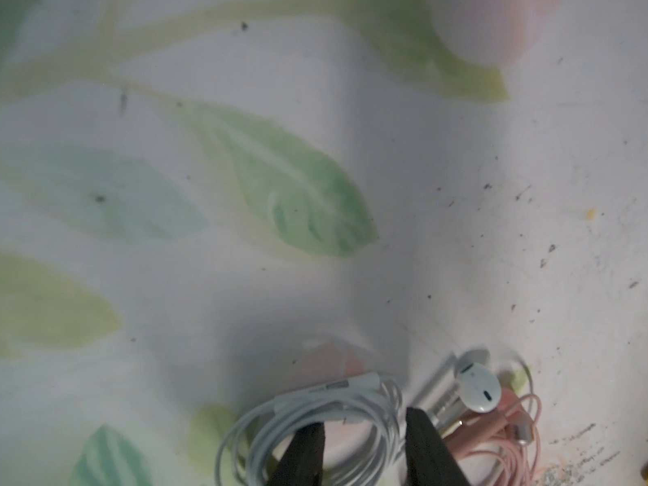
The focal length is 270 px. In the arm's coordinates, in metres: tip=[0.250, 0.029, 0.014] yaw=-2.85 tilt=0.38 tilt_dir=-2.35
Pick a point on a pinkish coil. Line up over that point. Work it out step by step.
Pinkish coil: at (515, 424)
Where the gripper would land: (364, 413)
Error right in the image ≈ 0.060 m
Error up in the image ≈ -0.015 m
Image right, in the arm's axes = (cos(yaw), sin(yaw)) = (cos(-2.85), sin(-2.85)) = (-0.958, -0.287)
Image up, in the arm's axes = (-sin(yaw), cos(yaw)) = (0.287, -0.958)
Move = error right * image right + error up * image up = 0.060 * (-0.958, -0.287) + (-0.015) * (0.287, -0.958) = (-0.062, -0.003) m
Goal = tip + move = (0.250, 0.029) + (-0.062, -0.003) = (0.188, 0.026) m
Distance to move = sqrt((-0.062)^2 + (-0.003)^2) = 0.062 m
Lined up already (within 0.02 m)? 0.062 >= 0.02, so no
